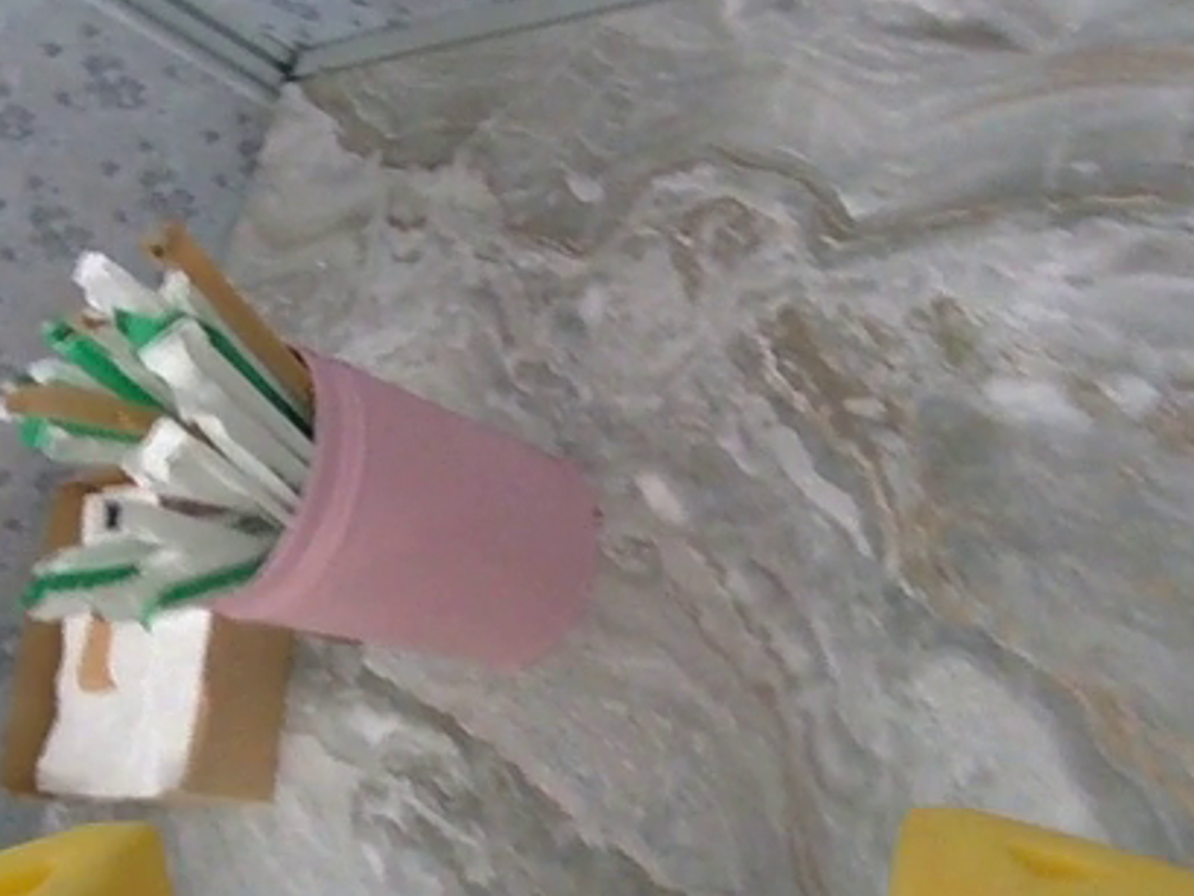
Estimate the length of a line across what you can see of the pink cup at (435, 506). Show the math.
Real size: about 9.6 cm
Endpoints: (386, 642), (467, 420)
Apparent size = sqrt((467 - 386)^2 + (642 - 420)^2) = 236 px
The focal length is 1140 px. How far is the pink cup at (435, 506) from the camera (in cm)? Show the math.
Depth = focal length * real size / apparent size = 1140 * 9.6 / 236 = 46.4 cm
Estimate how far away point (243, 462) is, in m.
0.37
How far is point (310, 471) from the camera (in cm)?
39.9
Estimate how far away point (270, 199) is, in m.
0.80
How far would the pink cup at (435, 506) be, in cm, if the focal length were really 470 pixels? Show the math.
Depth = focal length * real size / apparent size = 470 * 9.6 / 236 = 19.1 cm
